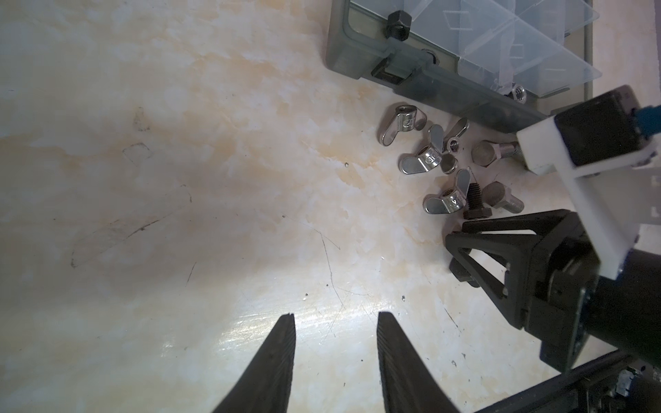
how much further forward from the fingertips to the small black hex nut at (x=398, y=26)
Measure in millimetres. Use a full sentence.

Depth-wise, along the approach, the small black hex nut at (x=398, y=26) lies in front of the fingers by 176 millimetres.

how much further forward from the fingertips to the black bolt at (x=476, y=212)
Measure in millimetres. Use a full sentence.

Depth-wise, along the approach, the black bolt at (x=476, y=212) lies in front of the fingers by 133 millimetres.

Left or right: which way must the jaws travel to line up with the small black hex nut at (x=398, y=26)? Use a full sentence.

To reach the small black hex nut at (x=398, y=26), the hand has to go right.

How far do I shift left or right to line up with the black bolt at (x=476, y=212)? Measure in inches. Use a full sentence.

Measured left/right from the fingertips, the black bolt at (x=476, y=212) sits 5.6 inches to the right.

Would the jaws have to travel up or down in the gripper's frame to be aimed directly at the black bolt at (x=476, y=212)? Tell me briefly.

Move down.

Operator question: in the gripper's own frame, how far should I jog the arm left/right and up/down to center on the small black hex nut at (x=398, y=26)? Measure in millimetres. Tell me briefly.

Shift 57 millimetres to the right and 123 millimetres up.

